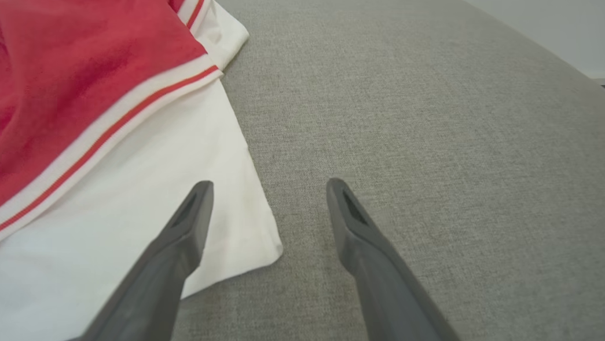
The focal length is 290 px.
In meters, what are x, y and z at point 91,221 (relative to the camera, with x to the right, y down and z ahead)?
(-0.105, 0.025, 0.130)

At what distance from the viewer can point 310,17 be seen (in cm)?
28.9

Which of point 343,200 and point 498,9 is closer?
point 343,200

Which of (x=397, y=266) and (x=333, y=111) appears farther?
(x=333, y=111)

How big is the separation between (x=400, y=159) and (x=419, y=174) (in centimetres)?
1.4

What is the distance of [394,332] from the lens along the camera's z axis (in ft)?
0.205

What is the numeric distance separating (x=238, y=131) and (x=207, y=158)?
2.4 centimetres

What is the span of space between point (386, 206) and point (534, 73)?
7.64 inches

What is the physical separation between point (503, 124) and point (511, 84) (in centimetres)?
5.5

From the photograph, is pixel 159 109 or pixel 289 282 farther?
pixel 159 109

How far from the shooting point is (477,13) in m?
0.332

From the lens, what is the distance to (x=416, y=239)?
0.140 meters

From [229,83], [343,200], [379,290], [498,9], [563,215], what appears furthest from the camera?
[498,9]

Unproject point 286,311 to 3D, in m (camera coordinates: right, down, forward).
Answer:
(-0.007, 0.060, 0.118)

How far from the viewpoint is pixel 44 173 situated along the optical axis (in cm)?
12.9

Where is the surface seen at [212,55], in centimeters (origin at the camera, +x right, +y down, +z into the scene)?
(-6.3, -8.1, 19.7)

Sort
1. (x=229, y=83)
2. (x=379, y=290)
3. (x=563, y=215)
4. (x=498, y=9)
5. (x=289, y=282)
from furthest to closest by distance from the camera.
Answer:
(x=498, y=9) → (x=229, y=83) → (x=563, y=215) → (x=289, y=282) → (x=379, y=290)

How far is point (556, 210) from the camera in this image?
15.2 cm

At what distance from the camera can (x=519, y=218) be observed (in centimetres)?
14.8

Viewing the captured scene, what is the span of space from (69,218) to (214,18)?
17.0cm

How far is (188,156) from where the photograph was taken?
0.153 meters

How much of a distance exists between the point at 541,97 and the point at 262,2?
0.911 feet

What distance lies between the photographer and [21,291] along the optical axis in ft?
0.362
